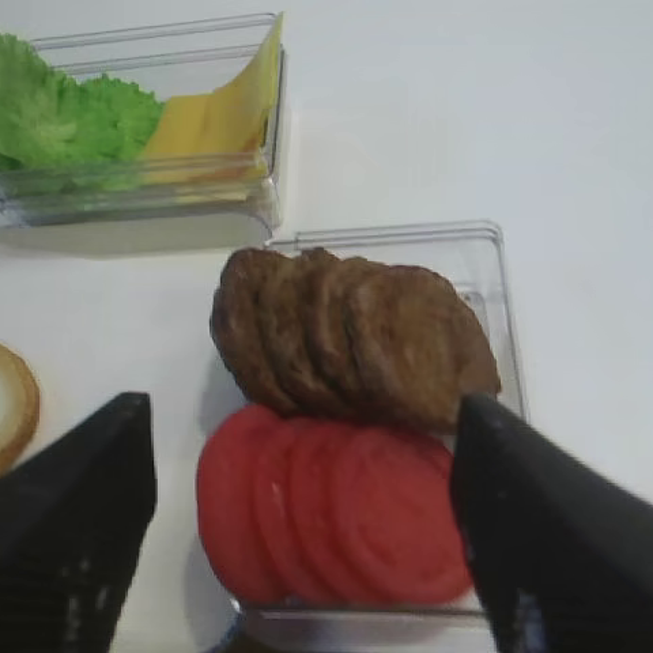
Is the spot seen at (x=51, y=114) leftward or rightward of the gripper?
left
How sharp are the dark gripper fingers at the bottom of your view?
Blurry and out of focus
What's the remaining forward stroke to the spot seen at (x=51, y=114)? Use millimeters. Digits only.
374
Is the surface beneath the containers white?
Yes, the surface is white.
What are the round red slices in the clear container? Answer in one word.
Tomatoes
